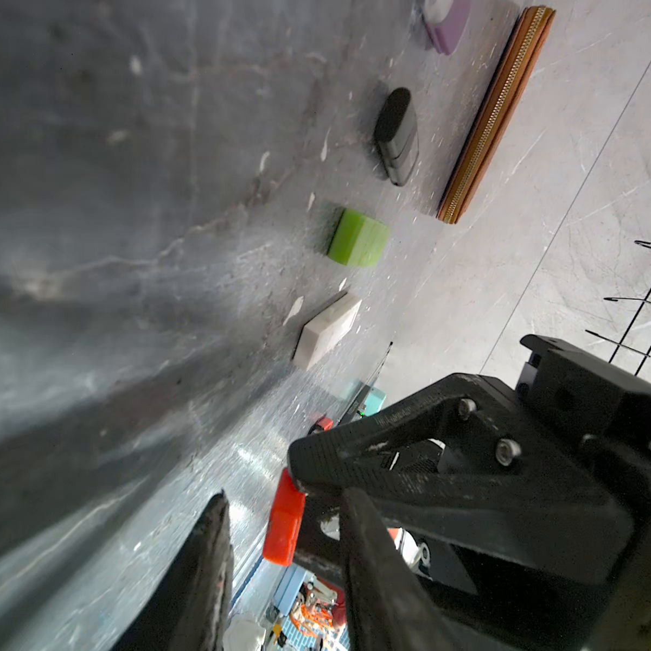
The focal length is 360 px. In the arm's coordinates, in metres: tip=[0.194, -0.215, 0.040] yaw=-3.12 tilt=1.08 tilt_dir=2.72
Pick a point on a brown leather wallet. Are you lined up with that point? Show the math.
Brown leather wallet: at (533, 25)
Spot straight below the gripper: (198, 455)
Error right in the image ≈ 0.431 m
Error up in the image ≈ 0.016 m
Image right, in the arm's axes = (cos(yaw), sin(yaw)) = (cos(-3.12), sin(-3.12)) = (-1.000, -0.022)
Image up, in the arm's axes = (-sin(yaw), cos(yaw)) = (0.022, -1.000)
Move = error right × image right + error up × image up = 0.431 × (-1.000, -0.022) + 0.016 × (0.022, -1.000) = (-0.431, -0.025) m
New position = tip + move = (0.194, -0.215) + (-0.431, -0.025) = (-0.237, -0.240) m
Distance to move = √((-0.431)² + (-0.025)²) = 0.432 m
Lined up (within 0.02 m)? 0.432 ≥ 0.02, so no
